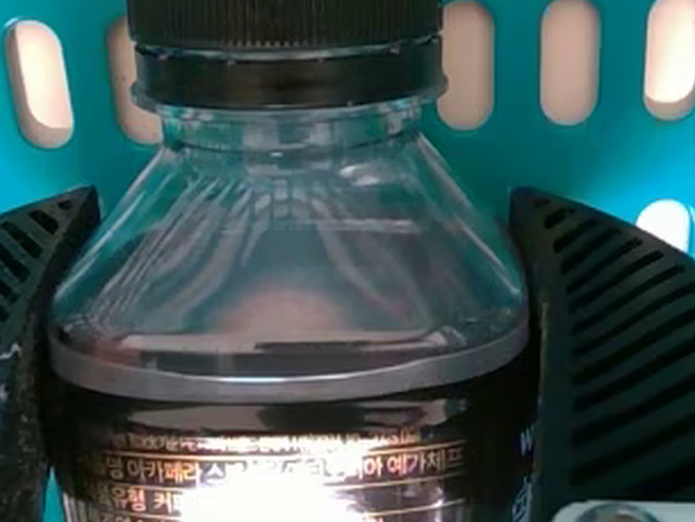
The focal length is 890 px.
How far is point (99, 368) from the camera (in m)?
0.096
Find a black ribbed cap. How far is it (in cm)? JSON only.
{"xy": [322, 23], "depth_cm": 9.9}
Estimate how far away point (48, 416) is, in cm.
10.3
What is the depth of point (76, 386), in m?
0.098
